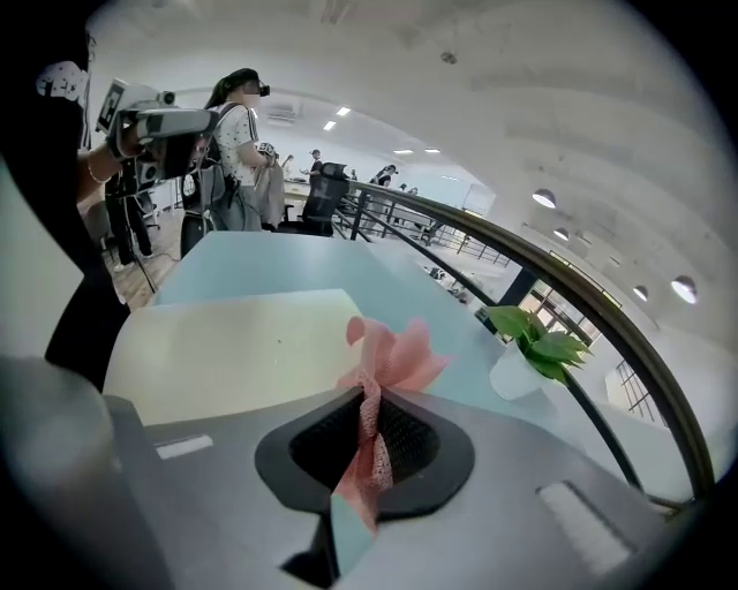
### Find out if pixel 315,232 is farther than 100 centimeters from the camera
yes

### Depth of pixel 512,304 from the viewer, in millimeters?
around 472 millimeters

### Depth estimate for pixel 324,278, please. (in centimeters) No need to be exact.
around 43 centimeters

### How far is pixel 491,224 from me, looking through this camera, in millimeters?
around 523 millimeters

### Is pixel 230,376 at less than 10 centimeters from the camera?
no

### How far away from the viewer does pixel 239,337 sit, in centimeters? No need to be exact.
around 17 centimeters

